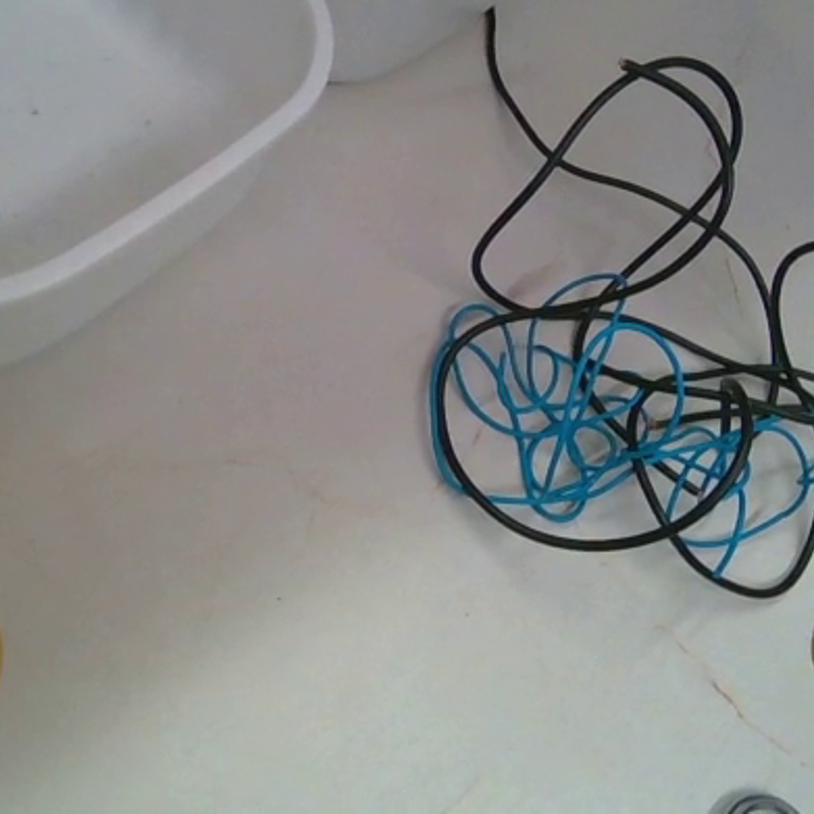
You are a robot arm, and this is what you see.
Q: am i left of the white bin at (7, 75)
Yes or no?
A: no
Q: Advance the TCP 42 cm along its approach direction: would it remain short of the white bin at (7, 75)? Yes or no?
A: no
